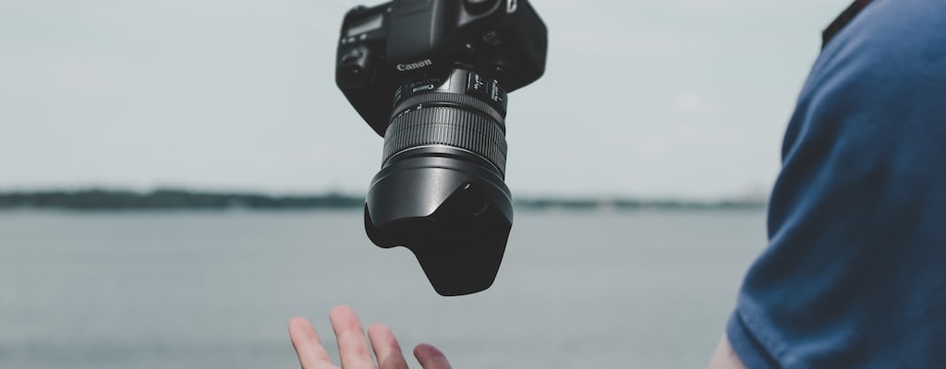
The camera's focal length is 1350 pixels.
A ruler laid along the camera lens would read about 6 inches.
The actual length of the zoom ring at (447,133) is close to 3 inches.
The span of the camera lens from edge to edge is 3 inches.
